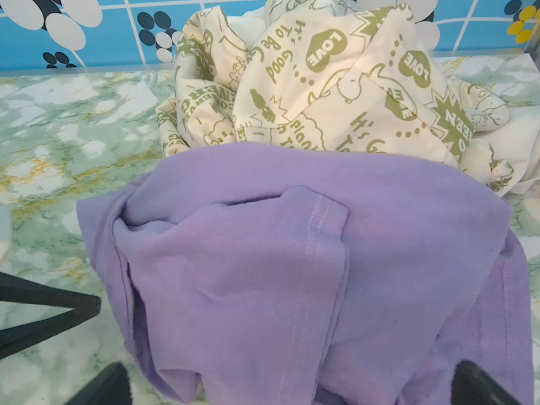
lateral correction for the cloth at pixel (307, 279) = Right.
end effector to the cloth at pixel (307, 279) axial = 8.4cm.
